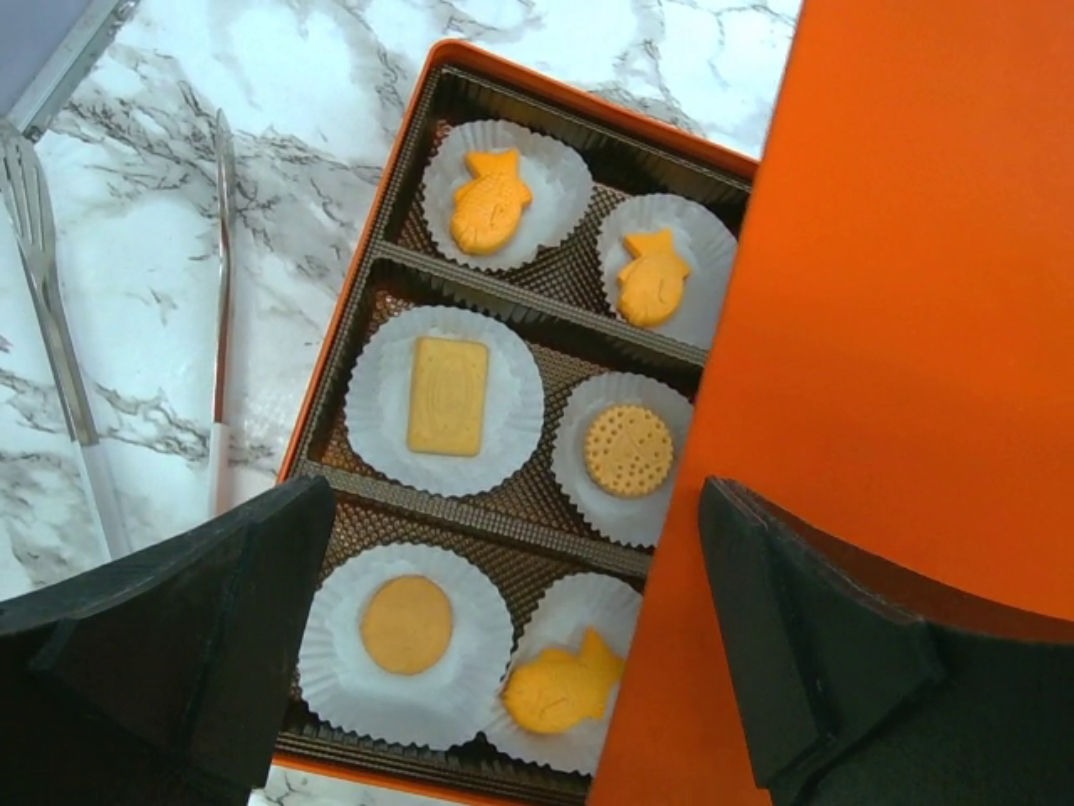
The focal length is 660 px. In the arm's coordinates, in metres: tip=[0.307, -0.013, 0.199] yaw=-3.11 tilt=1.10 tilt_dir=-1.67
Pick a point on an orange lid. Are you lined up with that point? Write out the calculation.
Orange lid: pixel (890, 385)
Where the gripper would land if it went straight down: (436, 525)
Gap right in the image ≈ 0.105 m
Gap up in the image ≈ 0.031 m
Image right, in the arm's axes = (cos(yaw), sin(yaw)) = (cos(-3.11), sin(-3.11)) = (-1.000, -0.032)
Image up, in the arm's axes = (-sin(yaw), cos(yaw)) = (0.032, -1.000)
Move = gap right · image right + gap up · image up = 0.105 · (-1.000, -0.032) + 0.031 · (0.032, -1.000) = (-0.104, -0.034) m
Target = tip + move = (0.307, -0.013) + (-0.104, -0.034) = (0.203, -0.047) m
Length of the move = √((-0.104)² + (-0.034)²) = 0.109 m
Lined up (within 0.02 m)? 0.109 ≥ 0.02, so no
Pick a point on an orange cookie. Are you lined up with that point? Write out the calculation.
Orange cookie: pixel (628, 440)
Where the gripper would land if it went straight down: (436, 525)
Gap right in the image ≈ 0.096 m
Gap up in the image ≈ 0.043 m
Image right, in the arm's axes = (cos(yaw), sin(yaw)) = (cos(-3.11), sin(-3.11)) = (-1.000, -0.032)
Image up, in the arm's axes = (-sin(yaw), cos(yaw)) = (0.032, -1.000)
Move = gap right · image right + gap up · image up = 0.096 · (-1.000, -0.032) + 0.043 · (0.032, -1.000) = (-0.095, -0.046) m
Target = tip + move = (0.307, -0.013) + (-0.095, -0.046) = (0.212, -0.059) m
Length of the move = √((-0.095)² + (-0.046)²) = 0.106 m
Lined up (within 0.02 m)? 0.106 ≥ 0.02, so no
